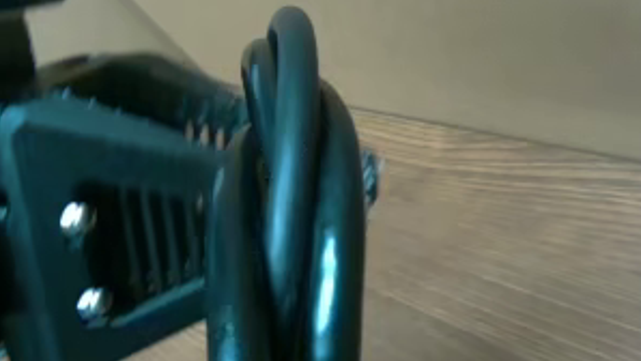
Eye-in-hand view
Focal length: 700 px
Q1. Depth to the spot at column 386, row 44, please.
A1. 577 mm

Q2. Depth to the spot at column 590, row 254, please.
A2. 482 mm

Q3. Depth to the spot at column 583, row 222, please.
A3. 498 mm

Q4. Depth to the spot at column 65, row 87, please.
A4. 178 mm

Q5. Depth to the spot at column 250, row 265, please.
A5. 77 mm

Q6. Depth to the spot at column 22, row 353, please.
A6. 165 mm

